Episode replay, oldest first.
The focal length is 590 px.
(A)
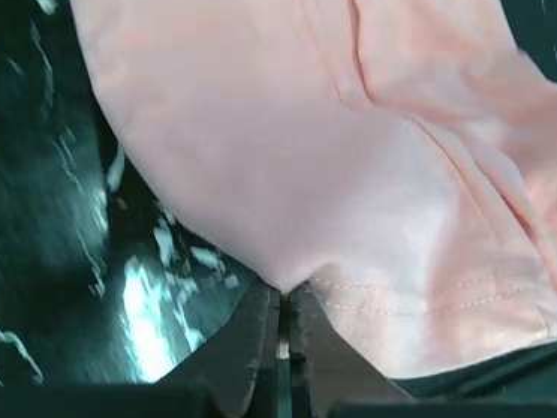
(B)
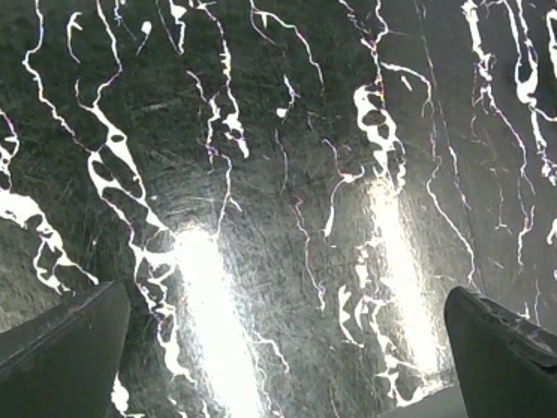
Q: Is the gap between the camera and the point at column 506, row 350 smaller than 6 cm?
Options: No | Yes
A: No
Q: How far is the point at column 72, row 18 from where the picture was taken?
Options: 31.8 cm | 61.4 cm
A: 31.8 cm
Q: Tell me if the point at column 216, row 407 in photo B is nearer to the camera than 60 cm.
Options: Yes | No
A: Yes
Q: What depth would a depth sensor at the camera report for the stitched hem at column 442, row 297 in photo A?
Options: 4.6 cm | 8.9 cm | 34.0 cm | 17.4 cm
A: 17.4 cm
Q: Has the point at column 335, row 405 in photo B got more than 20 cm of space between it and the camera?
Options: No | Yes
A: Yes
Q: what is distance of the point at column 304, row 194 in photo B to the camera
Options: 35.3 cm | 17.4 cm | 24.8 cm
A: 35.3 cm
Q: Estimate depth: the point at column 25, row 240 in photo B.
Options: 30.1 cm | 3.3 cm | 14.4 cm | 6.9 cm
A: 30.1 cm
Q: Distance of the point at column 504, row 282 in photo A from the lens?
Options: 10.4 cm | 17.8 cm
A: 17.8 cm
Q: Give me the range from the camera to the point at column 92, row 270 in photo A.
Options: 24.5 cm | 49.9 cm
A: 24.5 cm
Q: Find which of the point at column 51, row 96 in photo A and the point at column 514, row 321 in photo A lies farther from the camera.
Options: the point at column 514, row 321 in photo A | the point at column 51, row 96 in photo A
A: the point at column 51, row 96 in photo A
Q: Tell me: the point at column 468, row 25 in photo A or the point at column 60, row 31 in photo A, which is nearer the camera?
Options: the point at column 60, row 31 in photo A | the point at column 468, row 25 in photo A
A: the point at column 60, row 31 in photo A
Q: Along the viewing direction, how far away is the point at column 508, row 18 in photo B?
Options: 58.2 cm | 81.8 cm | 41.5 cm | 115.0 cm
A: 41.5 cm
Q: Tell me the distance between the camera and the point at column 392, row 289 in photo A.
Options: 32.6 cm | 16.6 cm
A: 16.6 cm
